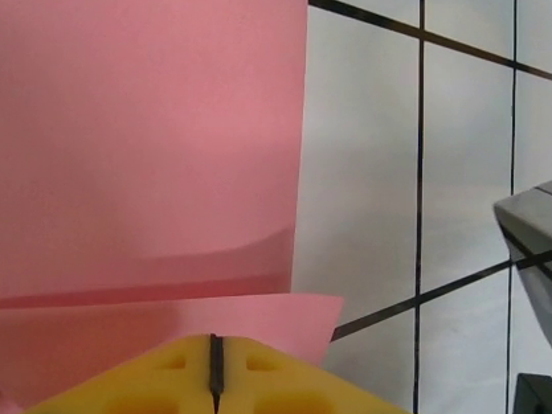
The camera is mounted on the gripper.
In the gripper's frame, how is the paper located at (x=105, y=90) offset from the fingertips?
23 mm to the left, 40 mm up and 33 mm forward

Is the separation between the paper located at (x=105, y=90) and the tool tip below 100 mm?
yes

